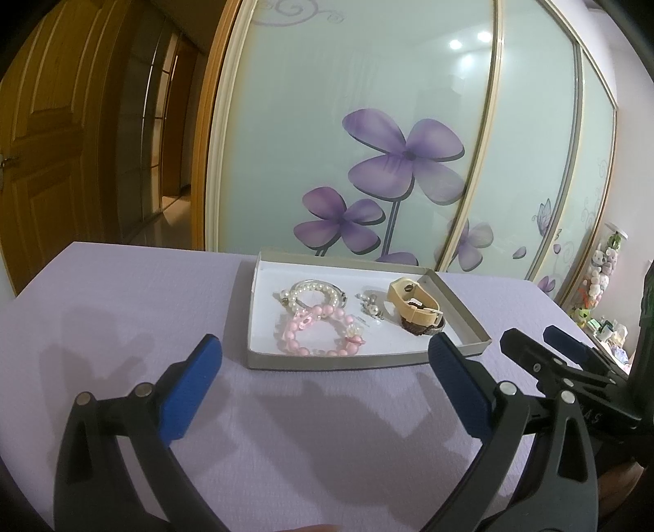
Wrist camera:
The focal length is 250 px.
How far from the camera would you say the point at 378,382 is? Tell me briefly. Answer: 226 mm from the camera.
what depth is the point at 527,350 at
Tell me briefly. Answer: Depth: 108 mm.
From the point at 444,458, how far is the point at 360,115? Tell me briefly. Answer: About 728 mm, straight-line.
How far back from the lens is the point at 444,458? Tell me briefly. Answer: About 152 mm.
